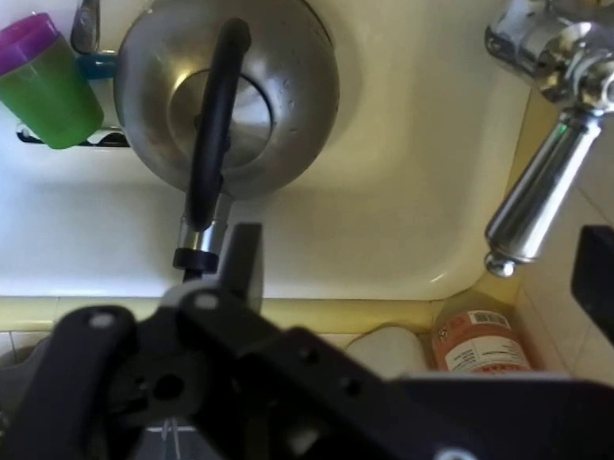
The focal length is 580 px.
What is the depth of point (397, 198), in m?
0.54
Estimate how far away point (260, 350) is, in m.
0.09
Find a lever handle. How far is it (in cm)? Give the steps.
Pixel: (523, 217)
Endpoints: (496, 274), (579, 108)
Span in pixels = sqrt((579 - 496)**2 + (274 - 108)**2) = 186 px
True span ~ 6.4 cm
Distance from the camera = focal length * true span / span in pixels = 580 * 6.4 / 186 = 20.0 cm
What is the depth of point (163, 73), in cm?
42.9
